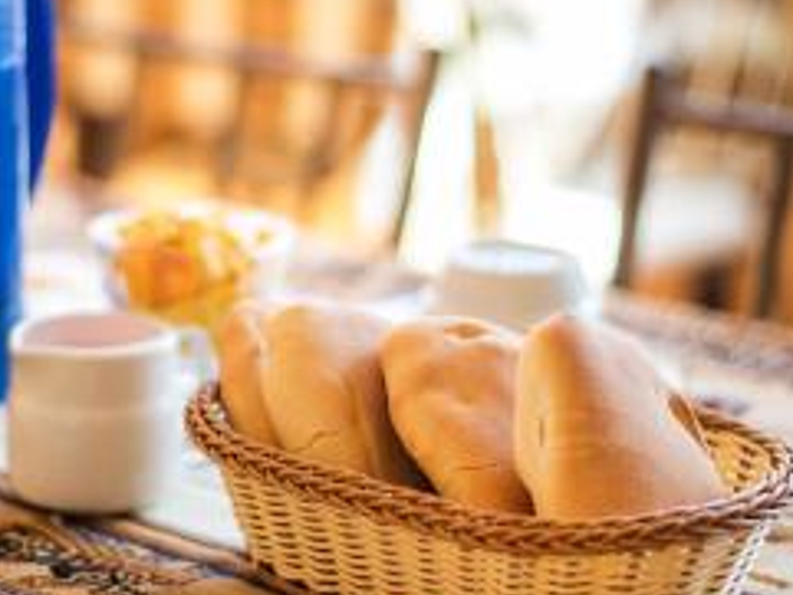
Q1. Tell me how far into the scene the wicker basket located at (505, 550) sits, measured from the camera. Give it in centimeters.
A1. approx. 114.3 centimeters

